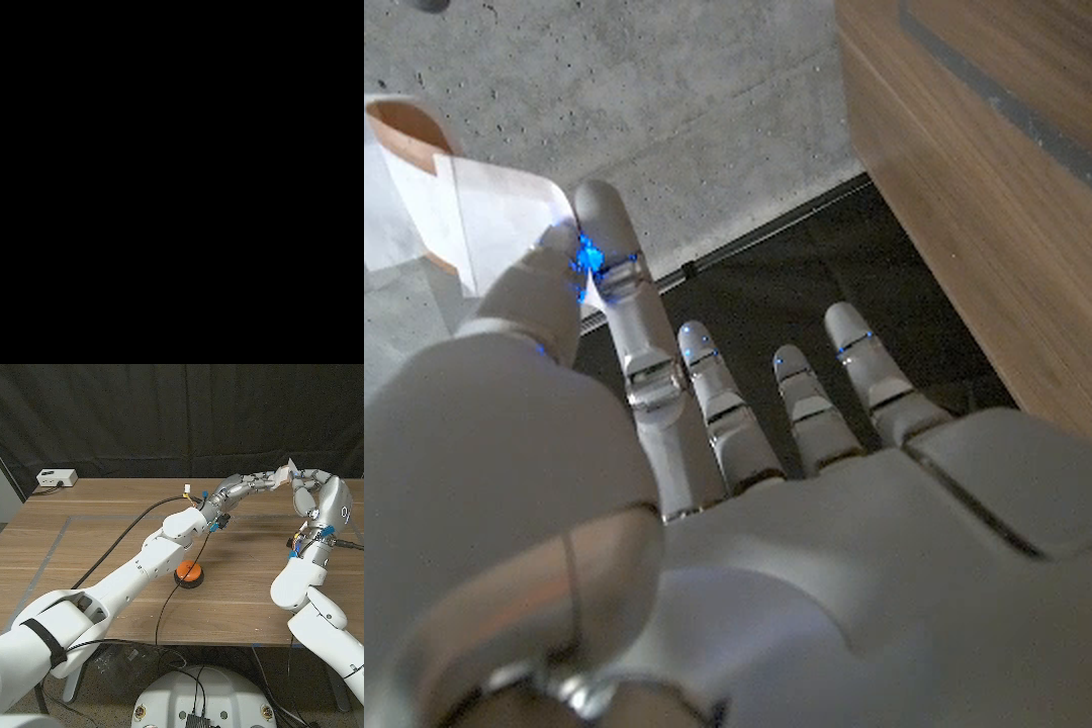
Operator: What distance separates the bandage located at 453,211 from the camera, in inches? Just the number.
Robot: 5.1
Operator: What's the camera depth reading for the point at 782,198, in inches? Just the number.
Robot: 31.7
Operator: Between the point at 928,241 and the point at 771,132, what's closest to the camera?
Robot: point at 928,241
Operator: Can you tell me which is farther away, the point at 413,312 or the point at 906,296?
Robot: point at 413,312
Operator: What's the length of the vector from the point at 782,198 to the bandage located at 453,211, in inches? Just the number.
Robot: 28.9
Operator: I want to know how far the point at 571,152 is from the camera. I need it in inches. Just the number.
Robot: 26.6
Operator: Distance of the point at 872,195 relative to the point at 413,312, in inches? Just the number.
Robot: 33.4
